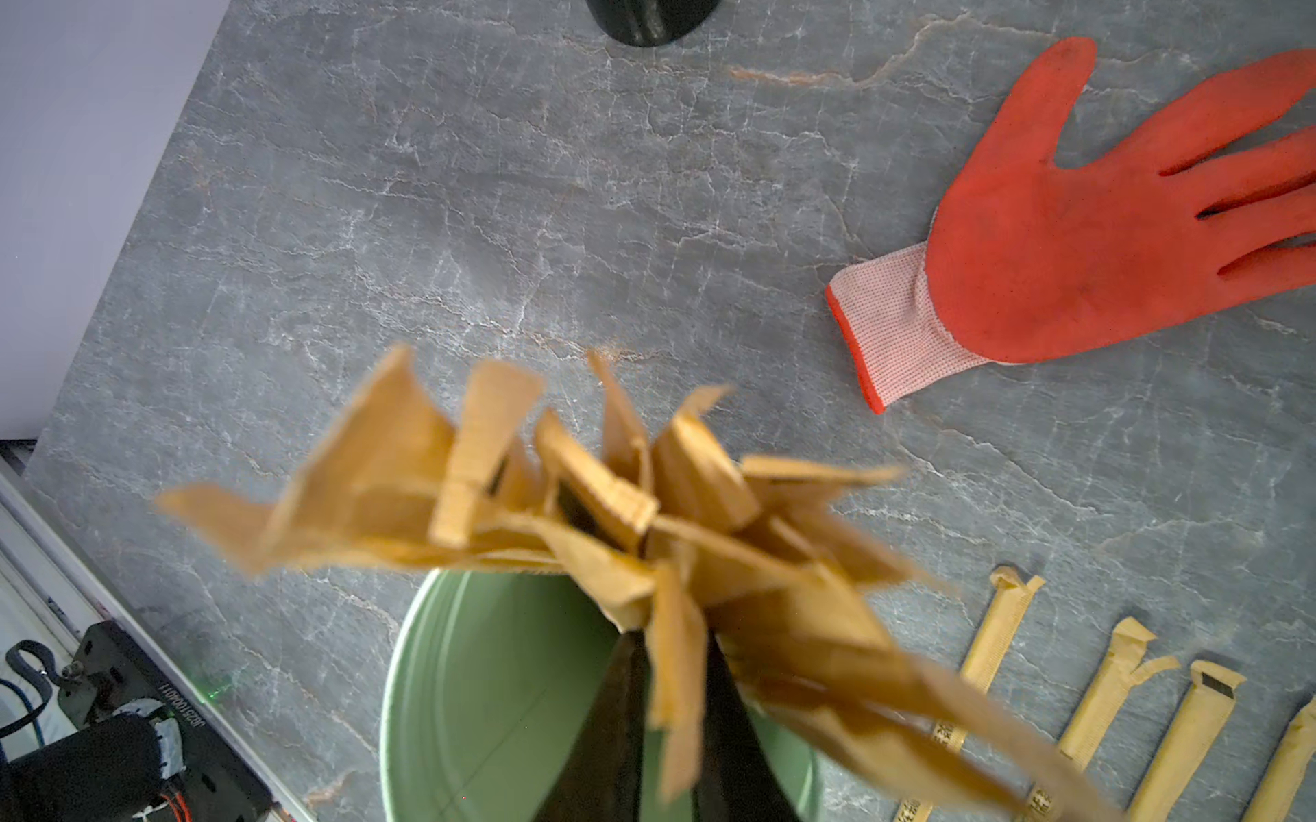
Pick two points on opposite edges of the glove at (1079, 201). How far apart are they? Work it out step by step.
Real span ≈ 13.1 cm
Edge pixels: (1037, 58), (1120, 340)
Span in the image = sqrt((1120 - 1037)^2 + (340 - 58)^2) = 294 px
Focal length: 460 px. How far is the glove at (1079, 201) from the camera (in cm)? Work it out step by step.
Depth = focal length * real span / span in the image = 460 * 13.1 / 294 = 20.5 cm
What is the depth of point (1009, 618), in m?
0.211
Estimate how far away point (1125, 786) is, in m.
0.203
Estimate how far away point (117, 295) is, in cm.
37.4
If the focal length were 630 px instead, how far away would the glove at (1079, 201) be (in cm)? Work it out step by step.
Depth = focal length * real span / span in the image = 630 * 13.1 / 294 = 28.1 cm
